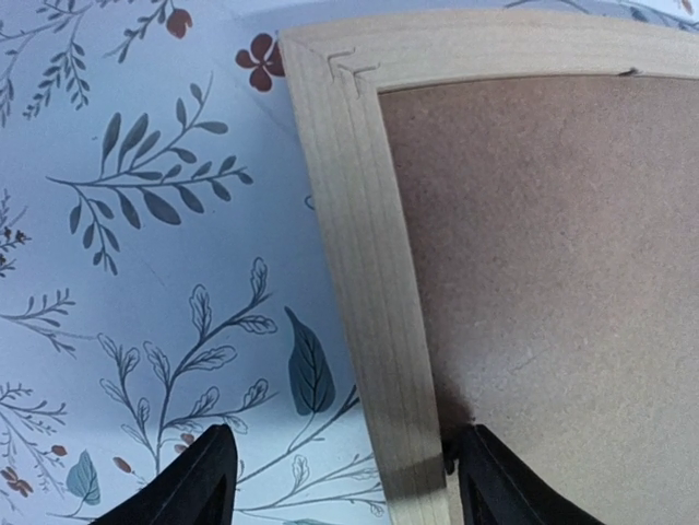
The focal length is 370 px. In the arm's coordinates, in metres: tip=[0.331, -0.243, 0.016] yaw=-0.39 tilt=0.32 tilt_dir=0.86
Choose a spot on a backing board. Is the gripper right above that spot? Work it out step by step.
Backing board: pixel (546, 273)
Going straight down, the gripper lands at: (341, 414)
Offset right in the image ≈ 0.053 m
Offset up in the image ≈ 0.047 m
Image right, in the arm's axes = (cos(yaw), sin(yaw)) = (cos(-0.39), sin(-0.39)) = (0.925, -0.380)
Image up, in the arm's axes = (-sin(yaw), cos(yaw)) = (0.380, 0.925)
Move = offset right * image right + offset up * image up = 0.053 * (0.925, -0.380) + 0.047 * (0.380, 0.925) = (0.067, 0.023) m
Target = tip + move = (0.331, -0.243) + (0.067, 0.023) = (0.398, -0.220) m
Length of the move = sqrt(0.067^2 + 0.023^2) = 0.071 m
Lined up (within 0.02 m)? 0.071 >= 0.02, so no
